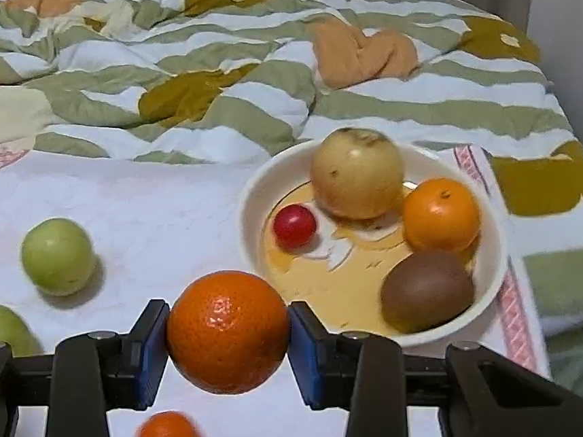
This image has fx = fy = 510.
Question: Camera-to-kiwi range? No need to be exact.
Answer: around 30 centimeters

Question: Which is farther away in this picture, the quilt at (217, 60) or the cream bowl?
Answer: the quilt

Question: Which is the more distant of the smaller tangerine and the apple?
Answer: the apple

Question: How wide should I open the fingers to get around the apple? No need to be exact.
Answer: around 7 centimeters

